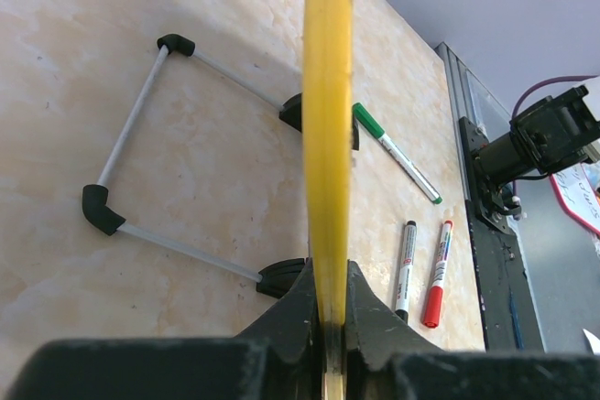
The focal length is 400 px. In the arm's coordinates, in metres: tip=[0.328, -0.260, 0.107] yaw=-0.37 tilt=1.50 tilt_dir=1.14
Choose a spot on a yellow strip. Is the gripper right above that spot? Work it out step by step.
Yellow strip: at (324, 160)
Spot straight below the gripper: (223, 335)
Gap right in the image ≈ -0.053 m (measured in the arm's xy plane; from this camera angle, the point appears right of the landing spot)
Gap up in the image ≈ -0.024 m (measured in the arm's xy plane; from this camera angle, the point appears above the landing spot)
Image right, in the arm's axes = (cos(yaw), sin(yaw)) = (cos(-0.37), sin(-0.37)) = (0.932, -0.362)
Image up, in the arm's axes = (-sin(yaw), cos(yaw)) = (0.362, 0.932)
Move = gap right · image right + gap up · image up = -0.053 · (0.932, -0.362) + (-0.024) · (0.362, 0.932) = (-0.058, -0.003) m
Target = tip + move = (0.328, -0.260) + (-0.058, -0.003) = (0.270, -0.263) m
Length of the move = √((-0.058)² + (-0.003)²) = 0.058 m
Lined up (within 0.02 m)? 0.058 ≥ 0.02, so no
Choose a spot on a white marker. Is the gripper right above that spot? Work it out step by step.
White marker: at (408, 246)
Spot straight below the gripper: (223, 335)
Gap right in the image ≈ 0.159 m
Gap up in the image ≈ 0.114 m
Image right, in the arm's axes = (cos(yaw), sin(yaw)) = (cos(-0.37), sin(-0.37)) = (0.932, -0.362)
Image up, in the arm's axes = (-sin(yaw), cos(yaw)) = (0.362, 0.932)
Move = gap right · image right + gap up · image up = 0.159 · (0.932, -0.362) + 0.114 · (0.362, 0.932) = (0.189, 0.049) m
Target = tip + move = (0.328, -0.260) + (0.189, 0.049) = (0.517, -0.211) m
Length of the move = √(0.189² + 0.049²) = 0.195 m
Lined up (within 0.02 m)? 0.195 ≥ 0.02, so no
